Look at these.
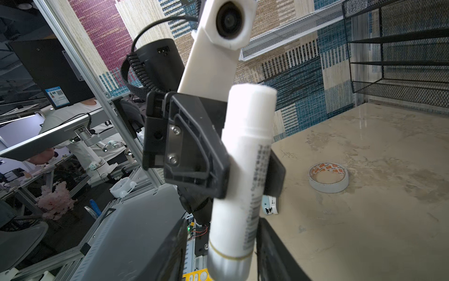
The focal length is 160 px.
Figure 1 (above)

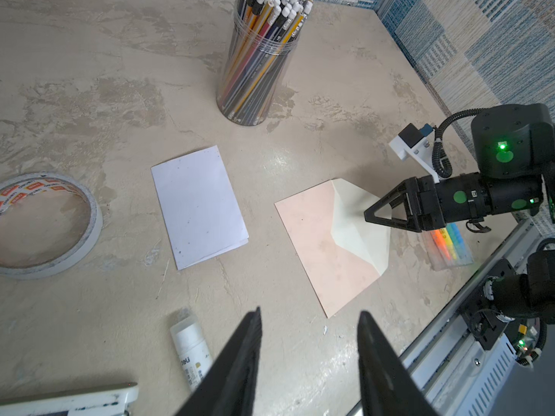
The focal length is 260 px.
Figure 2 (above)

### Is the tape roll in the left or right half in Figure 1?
Right

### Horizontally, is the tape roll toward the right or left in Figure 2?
Left

